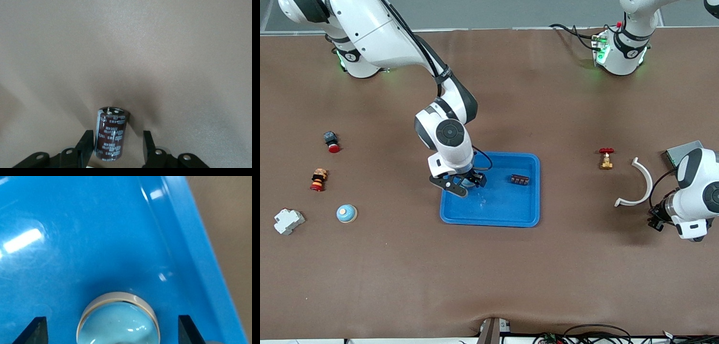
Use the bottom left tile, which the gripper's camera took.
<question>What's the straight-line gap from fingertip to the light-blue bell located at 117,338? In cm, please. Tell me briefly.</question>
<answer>Estimated at 2.0 centimetres.</answer>
